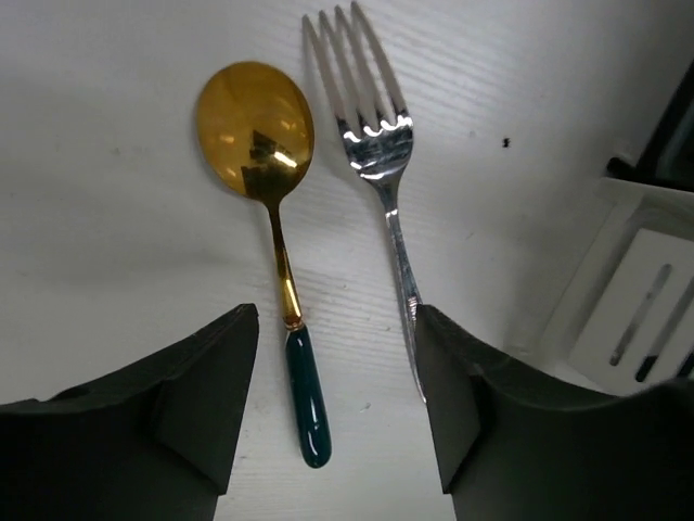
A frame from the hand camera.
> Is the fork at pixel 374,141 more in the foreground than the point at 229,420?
no
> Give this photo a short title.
Spoon and Fork Between Gripper Fingers
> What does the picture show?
A gold spoon with a dark green handle and a silver fork lie on a pale surface between two black gripper fingers, with a white plastic item at the right edge.
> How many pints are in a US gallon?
There are eight pints in a US gallon.
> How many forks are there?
There is one fork.
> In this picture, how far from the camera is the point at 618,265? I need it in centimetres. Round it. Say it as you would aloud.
twenty-one centimetres
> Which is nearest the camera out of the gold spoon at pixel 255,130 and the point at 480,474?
the point at 480,474
